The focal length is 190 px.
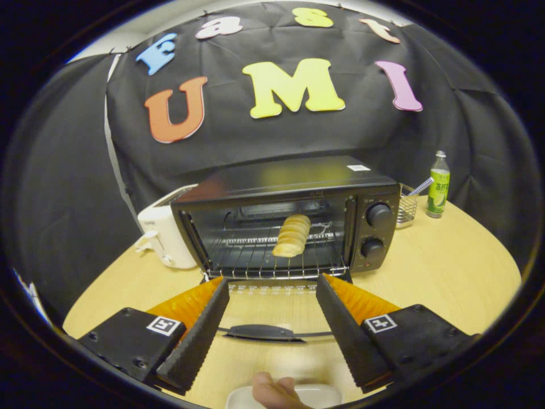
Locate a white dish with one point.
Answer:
(322,395)

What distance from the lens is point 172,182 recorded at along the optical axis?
2.209 feet

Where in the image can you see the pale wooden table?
(444,267)

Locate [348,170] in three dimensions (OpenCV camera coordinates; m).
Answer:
(0.117, -0.060, 0.265)

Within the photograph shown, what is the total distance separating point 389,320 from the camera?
0.190 feet

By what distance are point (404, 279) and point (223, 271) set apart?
32.2cm

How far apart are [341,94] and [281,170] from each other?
1.626ft

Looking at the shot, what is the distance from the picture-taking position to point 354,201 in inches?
8.41

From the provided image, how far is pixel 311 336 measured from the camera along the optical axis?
7.18 inches

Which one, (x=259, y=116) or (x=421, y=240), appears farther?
(x=259, y=116)

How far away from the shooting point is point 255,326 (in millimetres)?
208

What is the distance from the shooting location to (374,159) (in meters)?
0.581

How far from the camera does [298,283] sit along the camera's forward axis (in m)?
0.287

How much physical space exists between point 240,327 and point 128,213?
84.2 cm

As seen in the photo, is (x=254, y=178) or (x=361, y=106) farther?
(x=361, y=106)

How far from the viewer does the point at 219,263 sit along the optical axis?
316 millimetres

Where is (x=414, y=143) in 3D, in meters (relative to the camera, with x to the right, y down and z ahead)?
(0.563, -0.287, 0.539)

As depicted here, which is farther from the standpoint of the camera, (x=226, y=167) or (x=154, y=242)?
(x=226, y=167)

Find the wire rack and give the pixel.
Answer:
(256, 255)

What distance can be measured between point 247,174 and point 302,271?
22.2cm
